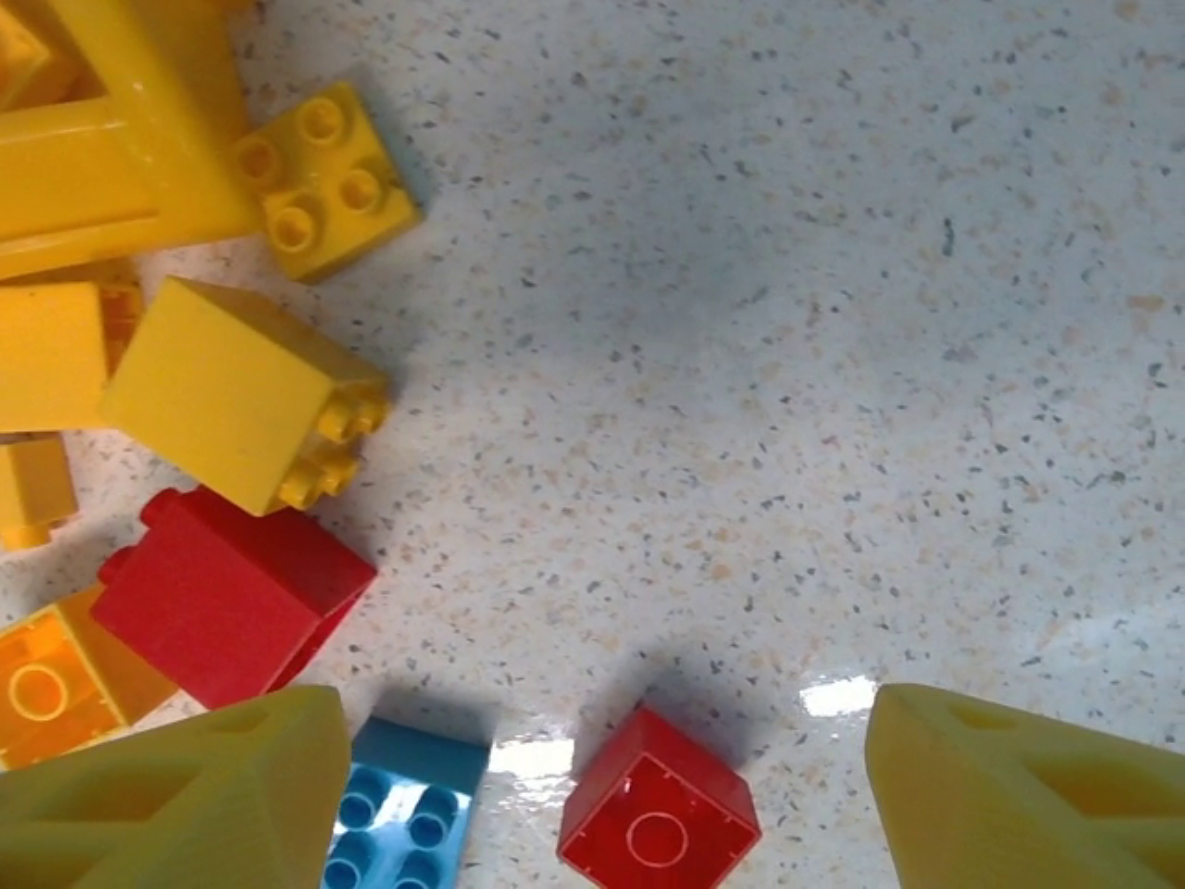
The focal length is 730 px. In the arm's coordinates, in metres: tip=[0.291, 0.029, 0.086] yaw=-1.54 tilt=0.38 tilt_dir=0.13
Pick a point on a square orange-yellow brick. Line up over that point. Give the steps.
Square orange-yellow brick: pixel (76, 686)
Where the gripper would land: (618, 572)
Error right in the picture ~ -0.119 m
Error up in the picture ~ -0.020 m
Picture right, in the arm's axes = (cos(yaw), sin(yaw)) = (cos(-1.54), sin(-1.54)) = (0.031, -1.000)
Picture up, in the arm's axes = (-sin(yaw), cos(yaw)) = (1.000, 0.031)
Move = error right * picture right + error up * picture up = -0.119 * (0.031, -1.000) + (-0.020) * (1.000, 0.031) = (-0.024, 0.118) m
Goal = tip + move = (0.291, 0.029) + (-0.024, 0.118) = (0.267, 0.147) m
Length of the move = sqrt((-0.024)**2 + 0.118**2) = 0.120 m
Lined up before moving (within 0.02 m)? 0.120 >= 0.02, so no
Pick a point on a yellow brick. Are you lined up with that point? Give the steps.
Yellow brick: pixel (323, 175)
Where the gripper would land: (618, 572)
Error right in the picture ~ -0.061 m
Error up in the picture ~ 0.089 m
Picture right, in the arm's axes = (cos(yaw), sin(yaw)) = (cos(-1.54), sin(-1.54)) = (0.031, -1.000)
Picture up, in the arm's axes = (-sin(yaw), cos(yaw)) = (1.000, 0.031)
Move = error right * picture right + error up * picture up = -0.061 * (0.031, -1.000) + 0.089 * (1.000, 0.031) = (0.087, 0.064) m
Goal = tip + move = (0.291, 0.029) + (0.087, 0.064) = (0.378, 0.093) m
Length of the move = sqrt(0.087**2 + 0.064**2) = 0.108 m
Lined up (within 0.02 m)? 0.108 >= 0.02, so no
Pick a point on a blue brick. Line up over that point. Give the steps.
Blue brick: pixel (413, 786)
Where the gripper would land: (618, 572)
Error right in the picture ~ -0.045 m
Error up in the picture ~ -0.044 m
Picture right, in the arm's axes = (cos(yaw), sin(yaw)) = (cos(-1.54), sin(-1.54)) = (0.031, -1.000)
Picture up, in the arm's axes = (-sin(yaw), cos(yaw)) = (1.000, 0.031)
Move = error right * picture right + error up * picture up = -0.045 * (0.031, -1.000) + (-0.044) * (1.000, 0.031) = (-0.045, 0.044) m
Goal = tip + move = (0.291, 0.029) + (-0.045, 0.044) = (0.246, 0.073) m
Length of the move = sqrt((-0.045)**2 + 0.044**2) = 0.063 m
Lined up before moving (within 0.02 m)? 0.063 >= 0.02, so no
